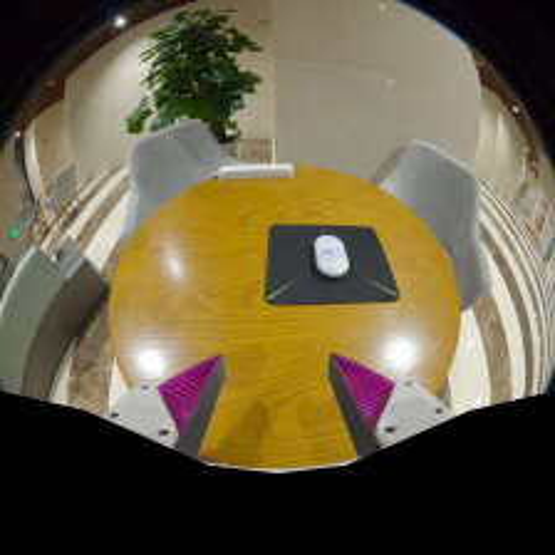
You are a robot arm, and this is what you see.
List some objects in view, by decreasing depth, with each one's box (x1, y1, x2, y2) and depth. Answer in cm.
gray chair: [121, 119, 240, 243], 96.4 cm
white rectangular box: [216, 164, 295, 181], 61.2 cm
black mouse pad: [265, 223, 399, 305], 39.0 cm
white computer mouse: [315, 235, 349, 278], 38.9 cm

